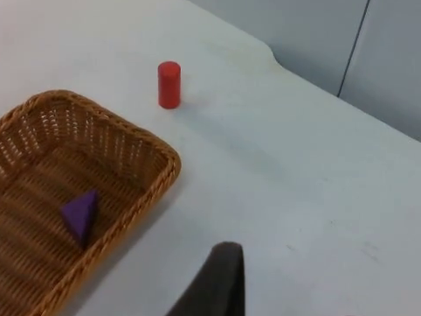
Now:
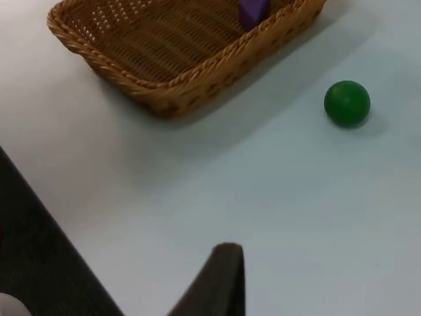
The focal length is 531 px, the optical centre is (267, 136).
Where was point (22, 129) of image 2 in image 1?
out of view
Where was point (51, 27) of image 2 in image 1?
out of view
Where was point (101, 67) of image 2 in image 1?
out of view
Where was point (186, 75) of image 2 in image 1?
out of view
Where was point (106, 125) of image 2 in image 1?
out of view
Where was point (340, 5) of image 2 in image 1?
[176, 182]
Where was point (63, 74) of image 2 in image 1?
out of view
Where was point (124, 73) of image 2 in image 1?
out of view
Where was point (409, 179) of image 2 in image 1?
out of view
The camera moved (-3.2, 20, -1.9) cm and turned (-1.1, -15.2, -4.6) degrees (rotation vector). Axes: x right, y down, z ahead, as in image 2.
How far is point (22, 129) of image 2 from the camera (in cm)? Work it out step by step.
Same point in image 1: out of view, so can't triangulate
Depth by eye ≈ 52.5 cm
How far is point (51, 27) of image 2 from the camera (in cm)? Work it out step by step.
Same point in image 1: out of view, so can't triangulate
Depth by eye ≈ 53.6 cm
